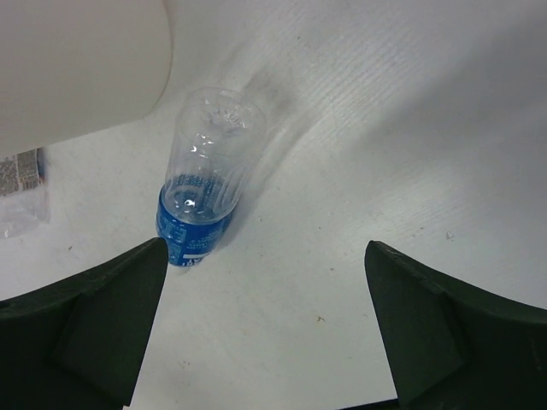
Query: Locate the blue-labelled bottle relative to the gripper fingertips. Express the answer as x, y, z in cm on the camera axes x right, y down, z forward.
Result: -4.3, -7.4, 14.7
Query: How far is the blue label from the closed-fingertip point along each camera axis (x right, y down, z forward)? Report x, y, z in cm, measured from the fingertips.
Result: -6.6, 1.5, 14.0
